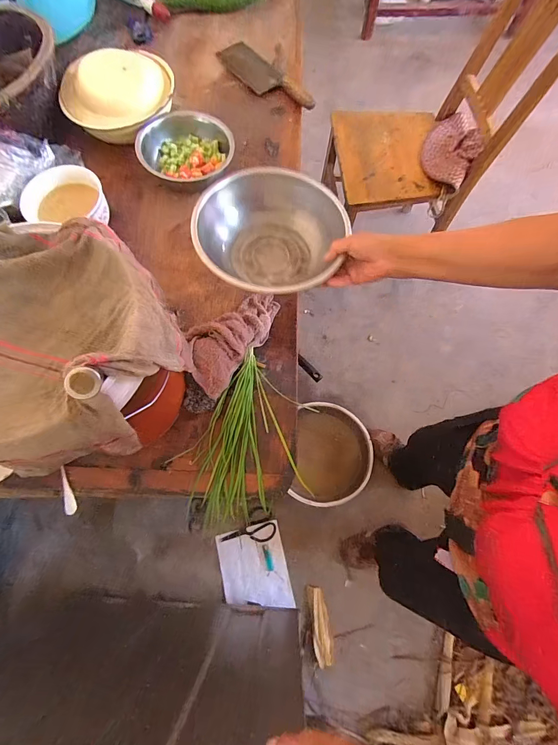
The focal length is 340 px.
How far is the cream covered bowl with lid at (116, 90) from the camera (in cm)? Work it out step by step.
Edge pixels: (58, 94), (173, 94)
Actual size ≈ 25.3 cm
Size in pixels = 173 - 58 = 115 px
Distance = focal length · actual size / size in pixels = 340 · 25.3 / 115 = 74.8 cm
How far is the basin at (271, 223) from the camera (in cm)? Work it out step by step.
Edge pixels: (189, 230), (352, 230)
Actual size ≈ 26.0 cm
Size in pixels = 352 - 189 = 163 px
Distance = focal length · actual size / size in pixels = 340 · 26.0 / 163 = 54.2 cm
